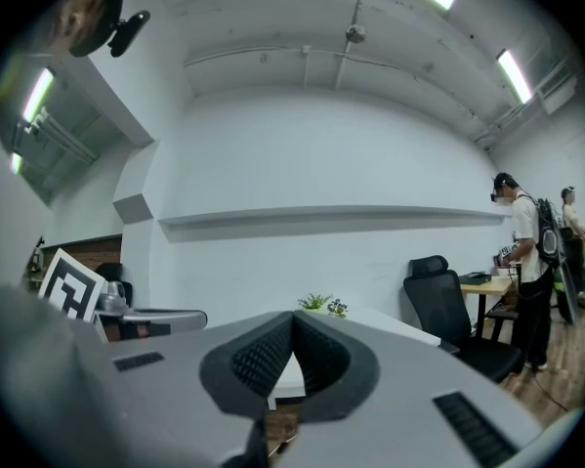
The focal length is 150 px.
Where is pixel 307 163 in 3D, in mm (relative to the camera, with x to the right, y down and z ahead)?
(107, -511, 1007)

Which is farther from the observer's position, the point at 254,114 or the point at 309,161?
the point at 254,114

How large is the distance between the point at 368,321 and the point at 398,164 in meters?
1.279

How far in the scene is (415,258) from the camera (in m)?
1.056

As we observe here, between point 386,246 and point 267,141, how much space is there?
4.153ft

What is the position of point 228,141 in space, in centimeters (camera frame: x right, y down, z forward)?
(-52.5, -76.3, 103.4)

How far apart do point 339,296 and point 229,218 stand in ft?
3.182

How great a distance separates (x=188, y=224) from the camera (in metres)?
1.022

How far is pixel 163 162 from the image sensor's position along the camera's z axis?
91.1 centimetres

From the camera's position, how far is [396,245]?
107.2 centimetres

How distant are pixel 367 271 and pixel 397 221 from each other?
535mm

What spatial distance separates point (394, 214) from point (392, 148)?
0.641 m

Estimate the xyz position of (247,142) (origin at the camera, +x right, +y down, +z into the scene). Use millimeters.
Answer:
(-355, -733, 1036)

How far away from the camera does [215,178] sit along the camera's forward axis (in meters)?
0.949

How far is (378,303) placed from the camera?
962 millimetres

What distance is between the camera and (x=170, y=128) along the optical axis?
98.7 cm

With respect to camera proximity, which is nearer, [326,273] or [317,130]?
[326,273]

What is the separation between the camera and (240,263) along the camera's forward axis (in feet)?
3.229

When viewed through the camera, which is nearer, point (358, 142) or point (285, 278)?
point (285, 278)

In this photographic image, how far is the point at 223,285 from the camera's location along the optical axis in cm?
94.2

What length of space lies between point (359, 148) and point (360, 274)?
101.4cm
